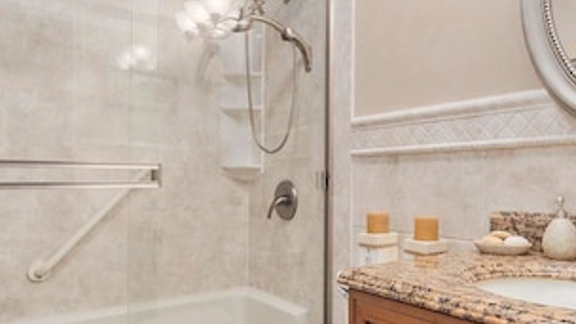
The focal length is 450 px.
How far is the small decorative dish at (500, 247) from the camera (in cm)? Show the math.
Edge pixels: (475, 245), (532, 245)
Actual span ≈ 14.4 cm
Span in pixels = 532 − 475 = 57 px
Depth = focal length × actual span ÷ span in pixels = 450 × 14.4 ÷ 57 = 113.7 cm
